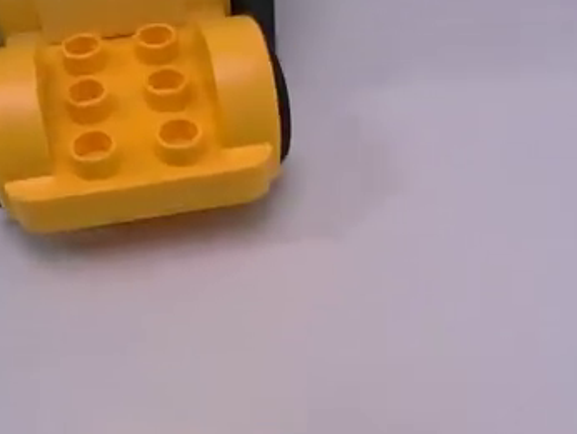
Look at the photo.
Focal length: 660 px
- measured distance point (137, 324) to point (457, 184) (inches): 3.1
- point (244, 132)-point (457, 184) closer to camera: point (244, 132)
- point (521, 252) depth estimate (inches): 5.6
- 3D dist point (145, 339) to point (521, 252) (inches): 3.1
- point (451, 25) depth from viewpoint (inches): 7.8
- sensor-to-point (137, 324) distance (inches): 4.8
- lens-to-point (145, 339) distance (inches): 4.7
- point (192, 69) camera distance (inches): 5.4
